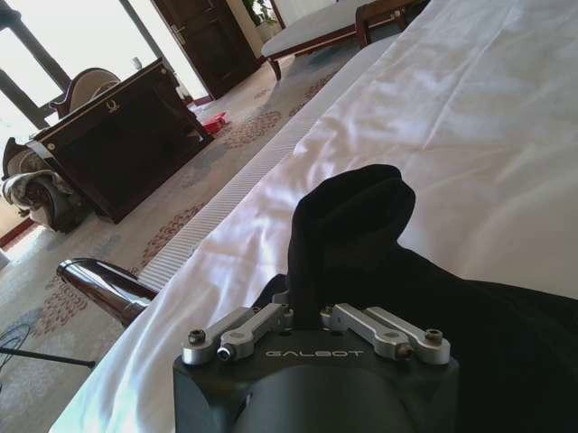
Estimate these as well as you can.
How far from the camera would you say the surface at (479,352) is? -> about 20.8 cm
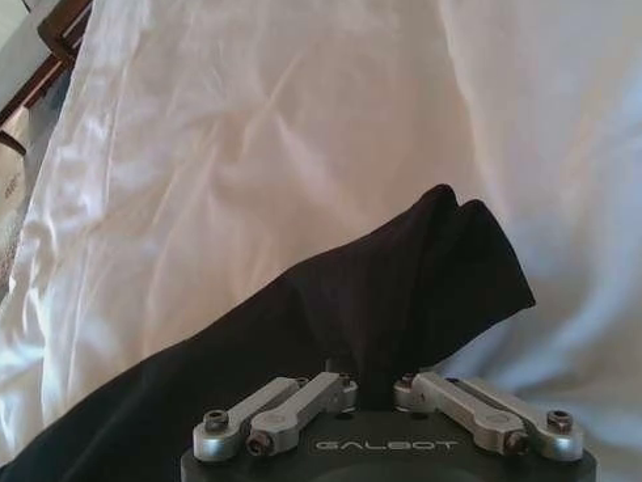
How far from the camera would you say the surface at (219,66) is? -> about 52.9 cm
